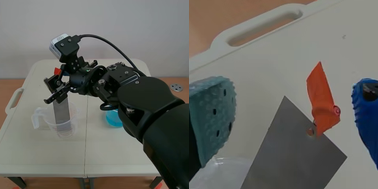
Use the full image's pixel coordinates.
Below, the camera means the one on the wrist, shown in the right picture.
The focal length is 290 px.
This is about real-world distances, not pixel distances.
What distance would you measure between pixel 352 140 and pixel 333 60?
0.098 meters

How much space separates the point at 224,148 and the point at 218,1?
51.3 centimetres

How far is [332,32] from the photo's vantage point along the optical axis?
0.343 metres

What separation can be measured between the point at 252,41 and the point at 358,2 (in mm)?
152

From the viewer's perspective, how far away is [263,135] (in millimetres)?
280

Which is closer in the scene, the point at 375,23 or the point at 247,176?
the point at 247,176

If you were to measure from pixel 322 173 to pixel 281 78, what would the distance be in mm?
185

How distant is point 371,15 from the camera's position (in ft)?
1.170

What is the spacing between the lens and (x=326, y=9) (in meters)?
0.363

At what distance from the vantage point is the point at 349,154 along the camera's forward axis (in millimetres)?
265

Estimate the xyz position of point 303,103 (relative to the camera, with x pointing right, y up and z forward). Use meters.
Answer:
(0.022, -0.009, 0.296)

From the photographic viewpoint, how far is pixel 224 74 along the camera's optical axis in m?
0.315

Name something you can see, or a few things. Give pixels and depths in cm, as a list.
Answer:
- orange handle (322,99): 10.0 cm

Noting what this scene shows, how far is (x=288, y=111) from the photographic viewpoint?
0.474 feet

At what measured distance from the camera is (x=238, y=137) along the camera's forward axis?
280 mm

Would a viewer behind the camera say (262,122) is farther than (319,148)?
Yes

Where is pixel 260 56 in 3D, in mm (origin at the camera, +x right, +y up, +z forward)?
(-26, 43, 327)

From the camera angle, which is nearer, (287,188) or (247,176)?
(287,188)
